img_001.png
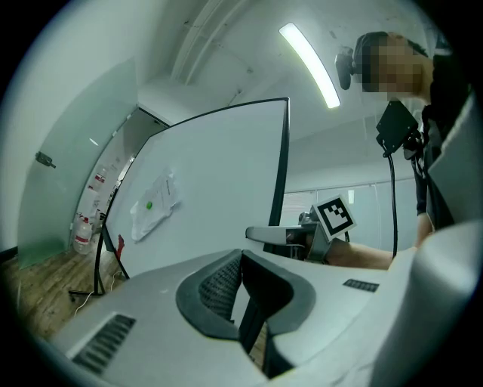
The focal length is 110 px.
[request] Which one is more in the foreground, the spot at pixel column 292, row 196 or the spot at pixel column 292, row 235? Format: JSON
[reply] {"answer": "spot at pixel column 292, row 235"}
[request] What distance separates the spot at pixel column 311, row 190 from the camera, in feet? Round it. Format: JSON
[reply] {"answer_ft": 7}
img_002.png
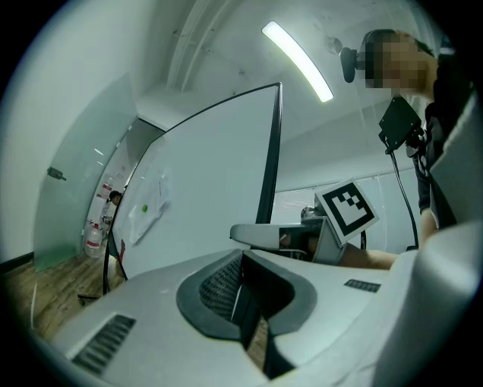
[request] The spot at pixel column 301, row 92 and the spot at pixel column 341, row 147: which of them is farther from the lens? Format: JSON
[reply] {"answer": "spot at pixel column 341, row 147"}
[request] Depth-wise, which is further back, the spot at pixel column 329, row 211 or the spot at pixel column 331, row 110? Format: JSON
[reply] {"answer": "spot at pixel column 331, row 110"}
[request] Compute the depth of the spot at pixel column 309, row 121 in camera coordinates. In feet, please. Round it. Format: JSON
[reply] {"answer_ft": 7}
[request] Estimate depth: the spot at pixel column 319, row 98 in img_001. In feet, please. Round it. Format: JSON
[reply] {"answer_ft": 5}
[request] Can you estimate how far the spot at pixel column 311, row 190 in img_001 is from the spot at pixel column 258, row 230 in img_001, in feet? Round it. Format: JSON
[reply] {"answer_ft": 8}
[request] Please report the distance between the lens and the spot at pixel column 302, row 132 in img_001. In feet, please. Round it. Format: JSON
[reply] {"answer_ft": 8}
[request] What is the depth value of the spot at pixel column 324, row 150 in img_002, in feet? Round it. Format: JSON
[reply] {"answer_ft": 7}
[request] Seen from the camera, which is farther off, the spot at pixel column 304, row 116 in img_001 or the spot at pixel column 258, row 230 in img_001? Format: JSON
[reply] {"answer": "spot at pixel column 304, row 116 in img_001"}
